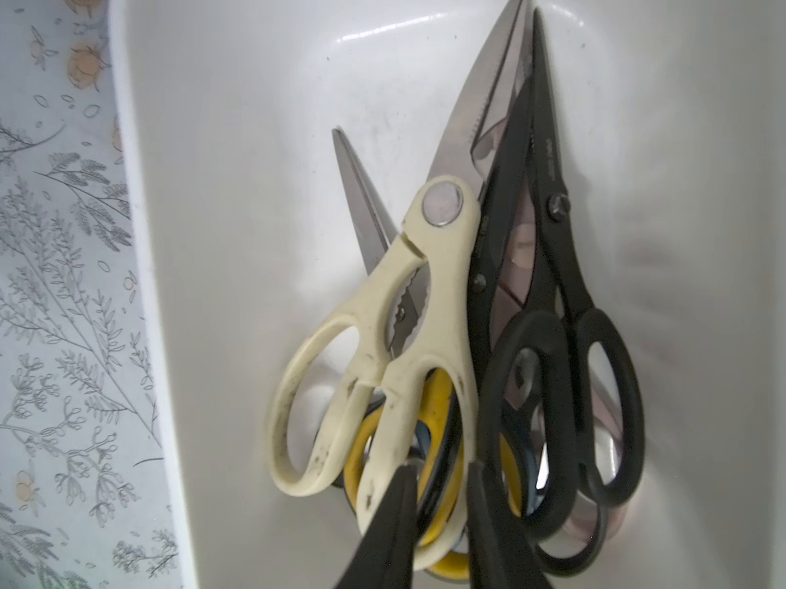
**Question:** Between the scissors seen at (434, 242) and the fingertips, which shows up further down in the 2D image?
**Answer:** the fingertips

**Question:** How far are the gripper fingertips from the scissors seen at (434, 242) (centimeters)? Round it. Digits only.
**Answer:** 7

